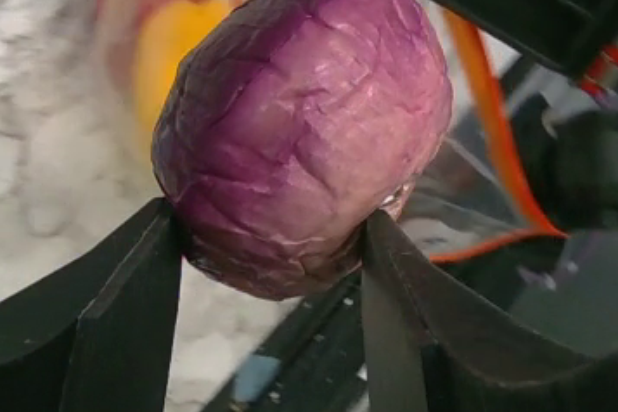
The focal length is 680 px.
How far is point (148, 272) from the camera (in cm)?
11.4
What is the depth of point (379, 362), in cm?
11.1
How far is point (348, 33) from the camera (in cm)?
12.7
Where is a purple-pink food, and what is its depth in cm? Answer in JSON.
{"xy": [305, 128], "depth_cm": 12.3}
